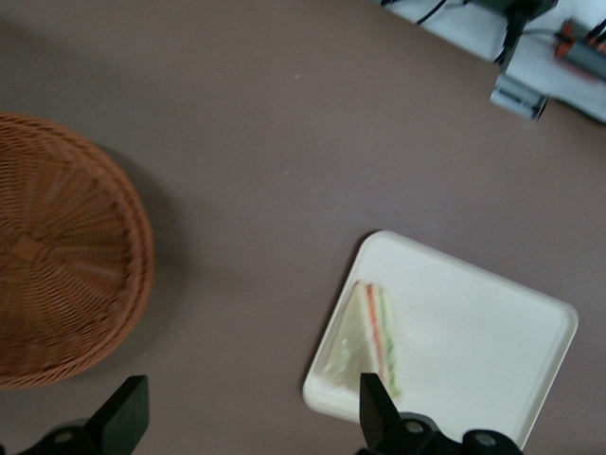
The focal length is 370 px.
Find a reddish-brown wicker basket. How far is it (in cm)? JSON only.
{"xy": [77, 242], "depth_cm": 42.9}
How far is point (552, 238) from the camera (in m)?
0.548
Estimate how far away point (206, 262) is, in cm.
47.2
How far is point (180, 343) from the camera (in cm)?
47.8
